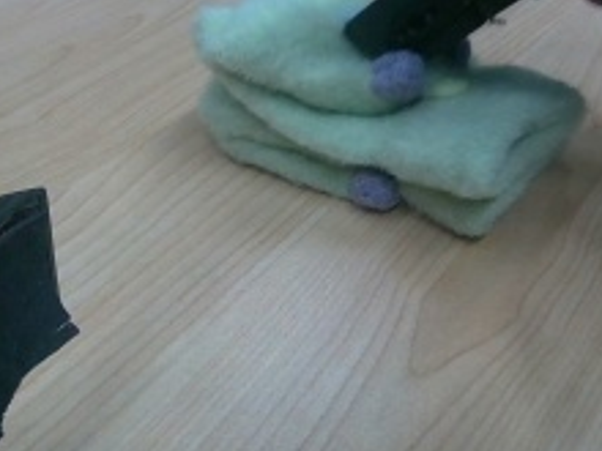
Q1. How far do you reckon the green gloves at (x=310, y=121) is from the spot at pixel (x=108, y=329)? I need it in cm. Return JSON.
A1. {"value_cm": 8.3}

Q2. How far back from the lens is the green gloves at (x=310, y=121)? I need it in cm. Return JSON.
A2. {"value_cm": 18.0}

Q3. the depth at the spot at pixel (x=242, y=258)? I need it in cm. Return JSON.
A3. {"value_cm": 17.5}

